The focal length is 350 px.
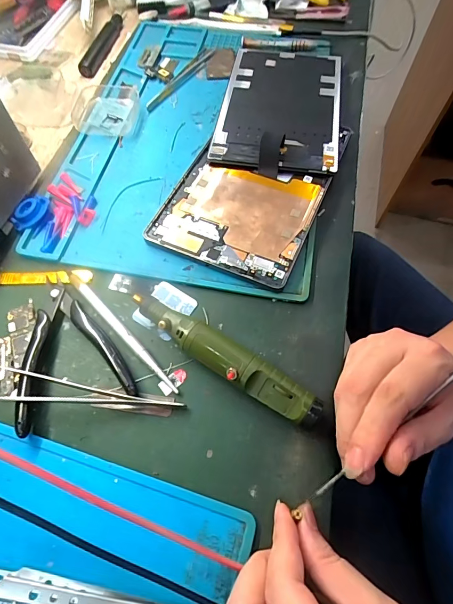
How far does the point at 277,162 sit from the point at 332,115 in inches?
3.76

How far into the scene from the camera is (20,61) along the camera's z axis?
17.16 inches

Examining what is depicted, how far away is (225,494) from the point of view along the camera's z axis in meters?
0.217

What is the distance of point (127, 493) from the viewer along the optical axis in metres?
0.216

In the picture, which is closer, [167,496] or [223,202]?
[167,496]

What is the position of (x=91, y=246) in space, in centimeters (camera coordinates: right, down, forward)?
(-11.6, -4.7, 30.1)

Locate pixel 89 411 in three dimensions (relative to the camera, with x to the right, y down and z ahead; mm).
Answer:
(-94, 75, 241)

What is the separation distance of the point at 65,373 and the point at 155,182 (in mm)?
191

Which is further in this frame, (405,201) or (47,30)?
(405,201)

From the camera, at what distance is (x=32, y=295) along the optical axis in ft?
0.926

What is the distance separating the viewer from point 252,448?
0.232m

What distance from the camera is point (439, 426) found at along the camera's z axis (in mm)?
211

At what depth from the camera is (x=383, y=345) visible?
22.8 cm

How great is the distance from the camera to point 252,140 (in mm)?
343

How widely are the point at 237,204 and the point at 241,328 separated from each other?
11.6 cm

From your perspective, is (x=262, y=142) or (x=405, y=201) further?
(x=405, y=201)

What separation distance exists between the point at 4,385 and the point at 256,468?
183 millimetres

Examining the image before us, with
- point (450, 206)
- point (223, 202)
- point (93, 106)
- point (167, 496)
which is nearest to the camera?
point (167, 496)

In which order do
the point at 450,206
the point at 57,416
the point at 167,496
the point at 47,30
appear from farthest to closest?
the point at 450,206 > the point at 47,30 > the point at 57,416 > the point at 167,496

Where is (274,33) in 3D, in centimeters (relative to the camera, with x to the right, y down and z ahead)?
(6.2, -34.8, 45.4)

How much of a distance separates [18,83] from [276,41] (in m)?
0.311

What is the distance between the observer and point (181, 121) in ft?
1.238

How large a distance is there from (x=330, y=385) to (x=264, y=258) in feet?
0.363
